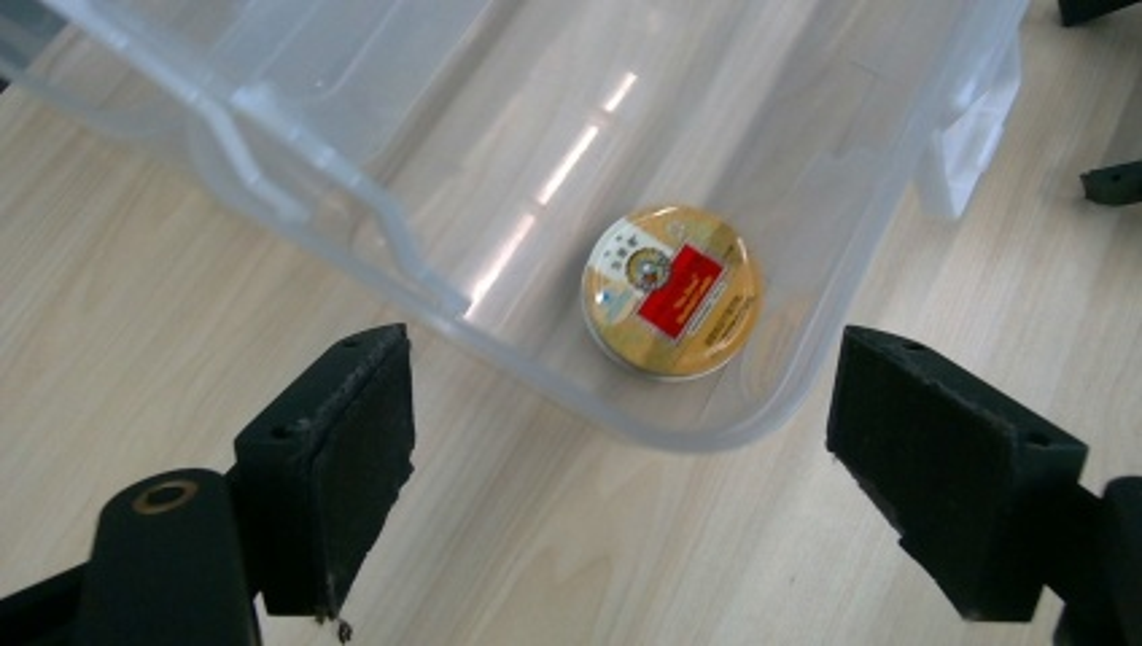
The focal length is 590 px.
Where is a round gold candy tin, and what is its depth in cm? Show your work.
Pixel: (672, 275)
Edges: (592, 251), (749, 329)
Size in pixels = sqrt((749 - 592)^2 + (329 - 251)^2) = 175 px
Physical size ≈ 6.8 cm
Distance = focal length * physical size / size in pixels = 590 * 6.8 / 175 = 22.9 cm
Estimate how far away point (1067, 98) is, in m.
0.277
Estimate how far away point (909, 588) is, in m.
0.224
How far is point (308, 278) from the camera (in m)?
0.260
